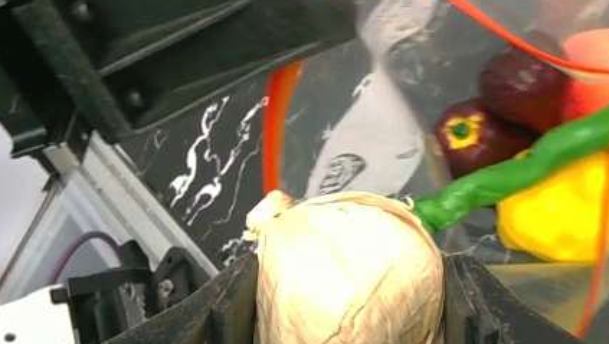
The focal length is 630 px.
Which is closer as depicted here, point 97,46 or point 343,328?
point 343,328

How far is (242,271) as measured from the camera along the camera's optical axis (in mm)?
130

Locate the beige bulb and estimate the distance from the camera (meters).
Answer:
(344,307), 0.118 meters

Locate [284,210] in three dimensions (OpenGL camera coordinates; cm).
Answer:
(-0.4, -0.9, -14.4)

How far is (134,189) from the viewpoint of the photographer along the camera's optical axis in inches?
26.77

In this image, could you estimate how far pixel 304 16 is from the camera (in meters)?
0.197

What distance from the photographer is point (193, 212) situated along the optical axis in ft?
2.031

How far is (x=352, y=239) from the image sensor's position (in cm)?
12.8

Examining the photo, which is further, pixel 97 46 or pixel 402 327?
pixel 97 46

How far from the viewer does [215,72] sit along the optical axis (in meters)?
0.205

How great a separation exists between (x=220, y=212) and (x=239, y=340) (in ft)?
1.592

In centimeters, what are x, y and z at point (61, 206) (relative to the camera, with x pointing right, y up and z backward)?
(-27.2, -4.0, -75.0)

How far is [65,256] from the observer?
0.714 m

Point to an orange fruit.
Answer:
(602, 52)

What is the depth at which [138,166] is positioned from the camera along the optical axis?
2.253ft

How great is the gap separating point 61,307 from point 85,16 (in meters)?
0.310

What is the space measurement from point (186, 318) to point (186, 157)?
0.551 m

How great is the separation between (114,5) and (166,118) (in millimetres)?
37

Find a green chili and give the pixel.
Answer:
[529, 169]

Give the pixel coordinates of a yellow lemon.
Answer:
(563, 210)
